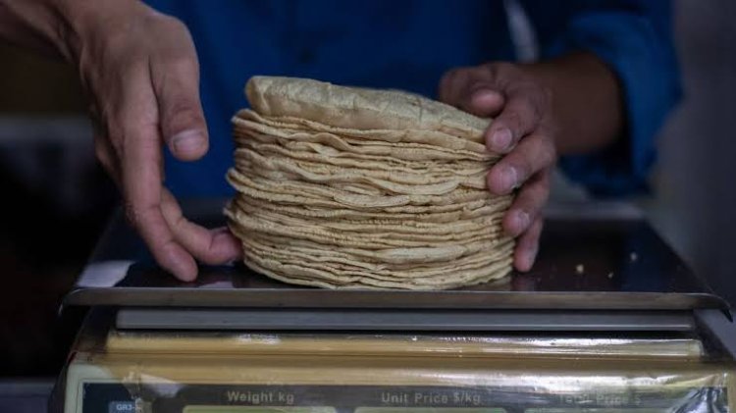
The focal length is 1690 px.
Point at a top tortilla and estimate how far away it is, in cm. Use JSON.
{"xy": [359, 108], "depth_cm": 85.3}
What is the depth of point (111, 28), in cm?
93.5
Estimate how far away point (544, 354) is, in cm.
82.7
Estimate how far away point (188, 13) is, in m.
1.202
